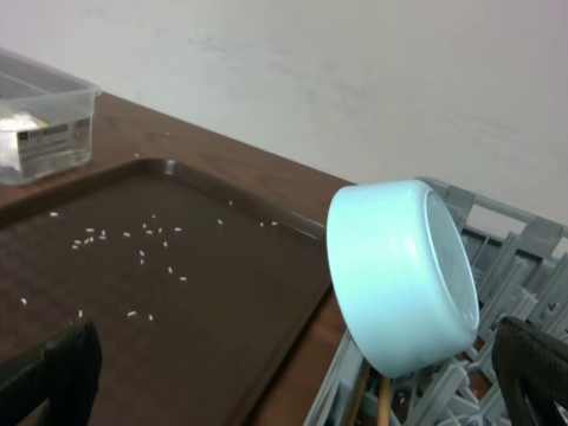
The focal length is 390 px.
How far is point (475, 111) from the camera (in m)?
0.53
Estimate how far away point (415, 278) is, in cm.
18.2
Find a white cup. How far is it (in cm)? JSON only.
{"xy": [398, 258], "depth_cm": 18.6}
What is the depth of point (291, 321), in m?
0.33
